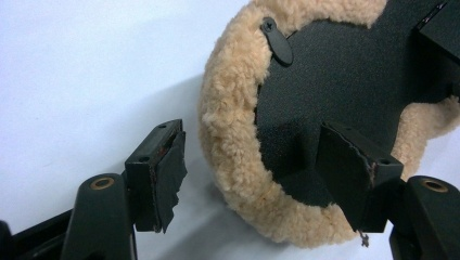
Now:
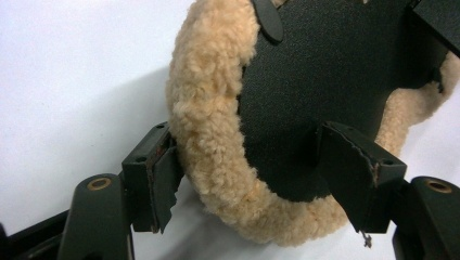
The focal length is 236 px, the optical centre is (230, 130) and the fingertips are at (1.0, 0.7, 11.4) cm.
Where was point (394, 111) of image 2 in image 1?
[408, 123]
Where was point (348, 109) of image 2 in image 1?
[360, 122]
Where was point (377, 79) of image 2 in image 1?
[388, 94]
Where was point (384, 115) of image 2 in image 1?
[399, 128]
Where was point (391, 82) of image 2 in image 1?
[404, 97]
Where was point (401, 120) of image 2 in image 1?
[417, 133]
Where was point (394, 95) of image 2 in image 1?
[408, 109]
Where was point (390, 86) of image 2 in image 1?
[403, 100]
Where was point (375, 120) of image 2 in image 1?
[390, 133]
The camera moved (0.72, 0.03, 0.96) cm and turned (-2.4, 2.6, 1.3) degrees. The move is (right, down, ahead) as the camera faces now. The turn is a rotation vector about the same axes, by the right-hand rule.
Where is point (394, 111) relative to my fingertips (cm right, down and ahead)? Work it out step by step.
Same point in image 1: (408, 123)
Lens distortion: small
Without the rotation = (408, 123) rotated by (2.4, -2.6, -1.3) degrees = (392, 110)
Disparity in x = 392 − 394 = -2 px, too small to triangulate
Depth ≈ 13.5 cm
Right of the camera = (x − centre x) × depth ÷ focal length = (394 − 230) × 13.5 ÷ 236 = 9.4 cm
Down from the camera = (y − centre y) × depth ÷ focal length = (111 − 130) × 13.5 ÷ 236 = -1.1 cm
From the fingertips = (right, down, depth) − fingertips = (9.4, -1.1, 13.5) − (1.0, 0.7, 11.4) = (8.4, -1.8, 2.1) cm
Between the fingers? no
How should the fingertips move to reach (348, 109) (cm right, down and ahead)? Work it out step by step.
Same point in image 1: (360, 122)
Lens distortion: small
Without the rotation = (360, 122) rotated by (2.4, -2.6, -1.3) degrees = (346, 110)
Disparity in x = 346 − 348 = -2 px, too small to triangulate
Depth ≈ 11.1 cm
Right of the camera = (x − centre x) × depth ÷ focal length = (348 − 230) × 11.1 ÷ 236 = 5.5 cm
Down from the camera = (y − centre y) × depth ÷ focal length = (109 − 130) × 11.1 ÷ 236 = -1.0 cm
From the fingertips = (right, down, depth) − fingertips = (5.5, -1.0, 11.1) − (1.0, 0.7, 11.4) = (4.5, -1.7, -0.3) cm
Between the fingers? maybe
